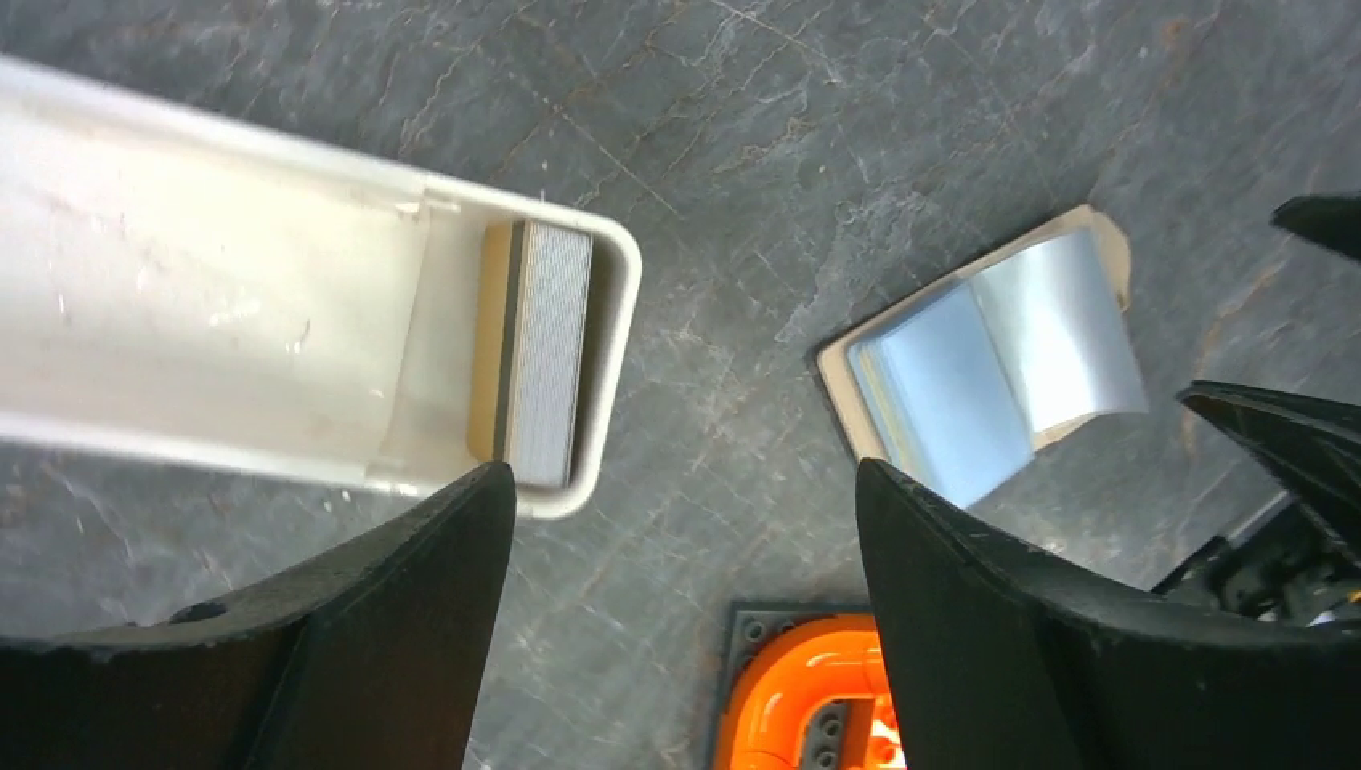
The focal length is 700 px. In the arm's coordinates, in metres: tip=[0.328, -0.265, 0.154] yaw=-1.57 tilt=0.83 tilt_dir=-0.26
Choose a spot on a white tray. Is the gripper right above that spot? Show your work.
White tray: at (238, 265)
Where the gripper would land: (613, 418)
Gap right in the picture ~ -0.126 m
Gap up in the picture ~ 0.054 m
Picture right, in the arm's axes = (cos(yaw), sin(yaw)) = (cos(-1.57), sin(-1.57)) = (0.001, -1.000)
Picture up, in the arm's axes = (-sin(yaw), cos(yaw)) = (1.000, 0.001)
Move = gap right * picture right + gap up * picture up = -0.126 * (0.001, -1.000) + 0.054 * (1.000, 0.001) = (0.054, 0.126) m
New position = tip + move = (0.328, -0.265) + (0.054, 0.126) = (0.382, -0.139) m
Length of the move = sqrt(0.054**2 + 0.126**2) = 0.137 m
Lined up (within 0.02 m)? 0.137 >= 0.02, so no
